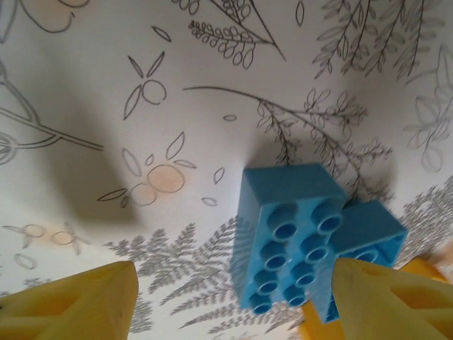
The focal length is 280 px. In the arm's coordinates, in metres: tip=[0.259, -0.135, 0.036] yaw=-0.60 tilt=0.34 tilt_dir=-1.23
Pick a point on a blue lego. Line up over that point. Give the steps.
Blue lego: pixel (291, 205)
Where the gripper would land: (217, 221)
Error right in the picture ≈ 0.021 m
Error up in the picture ≈ 0.021 m
Picture right, in the arm's axes = (cos(yaw), sin(yaw)) = (cos(-0.60), sin(-0.60)) = (0.825, -0.565)
Picture up, in the arm's axes = (-sin(yaw), cos(yaw)) = (0.565, 0.825)
Move = error right × picture right + error up × picture up = 0.021 × (0.825, -0.565) + 0.021 × (0.565, 0.825) = (0.029, 0.005) m
New position = tip + move = (0.259, -0.135) + (0.029, 0.005) = (0.288, -0.130) m
Length of the move = √(0.029² + 0.005²) = 0.029 m
Lined up already (within 0.02 m)? 0.029 ≥ 0.02, so no
